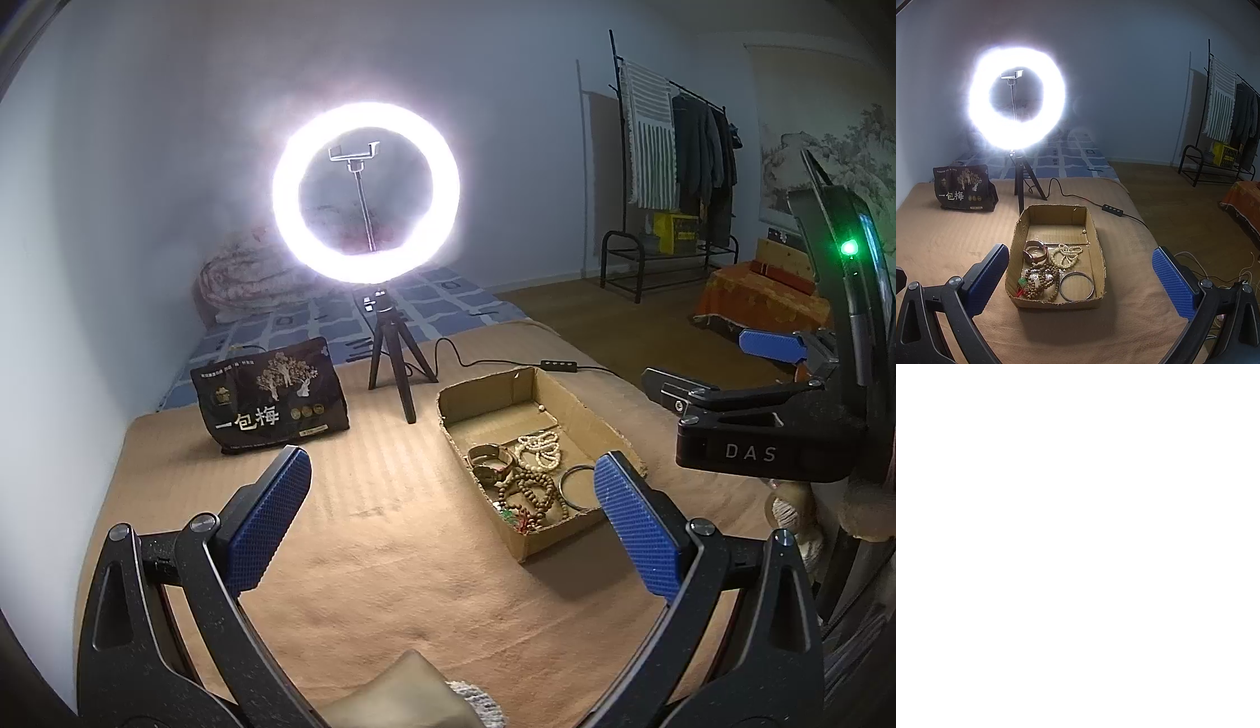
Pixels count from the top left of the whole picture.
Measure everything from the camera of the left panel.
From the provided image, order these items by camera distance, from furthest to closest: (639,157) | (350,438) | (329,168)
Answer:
(639,157) > (329,168) > (350,438)

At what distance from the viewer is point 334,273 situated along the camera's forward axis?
0.465 m

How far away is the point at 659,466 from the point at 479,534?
0.852 ft

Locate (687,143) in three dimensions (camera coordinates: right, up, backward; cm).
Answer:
(154.4, 135.4, -152.1)

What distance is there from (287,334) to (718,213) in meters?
2.742

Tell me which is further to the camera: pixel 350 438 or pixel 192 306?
pixel 192 306

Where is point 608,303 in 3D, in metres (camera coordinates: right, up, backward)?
(0.919, 0.282, -1.821)

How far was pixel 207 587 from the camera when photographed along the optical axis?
4.4 cm

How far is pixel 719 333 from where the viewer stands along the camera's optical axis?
1.348 meters

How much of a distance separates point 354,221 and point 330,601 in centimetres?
116.6

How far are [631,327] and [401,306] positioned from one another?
1150 millimetres

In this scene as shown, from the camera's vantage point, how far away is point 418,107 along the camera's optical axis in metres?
1.453

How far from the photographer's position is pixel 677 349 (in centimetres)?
130.1

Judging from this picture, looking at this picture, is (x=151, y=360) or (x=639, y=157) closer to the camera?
(x=151, y=360)

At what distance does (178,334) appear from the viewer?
84.4 cm

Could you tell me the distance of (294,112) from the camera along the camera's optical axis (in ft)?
3.995

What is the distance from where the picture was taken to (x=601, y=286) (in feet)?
6.754
